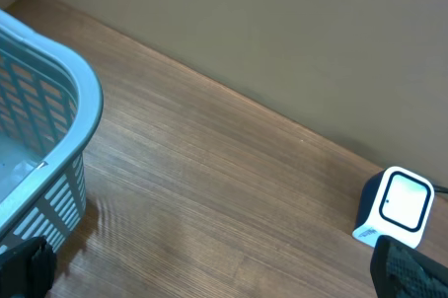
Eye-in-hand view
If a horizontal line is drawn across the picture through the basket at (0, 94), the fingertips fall below it.
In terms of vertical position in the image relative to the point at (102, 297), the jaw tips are further up.
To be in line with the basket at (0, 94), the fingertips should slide 25.5 centimetres left.
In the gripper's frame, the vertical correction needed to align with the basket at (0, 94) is 4.5 centimetres down.
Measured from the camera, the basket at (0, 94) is 38.1 centimetres away.
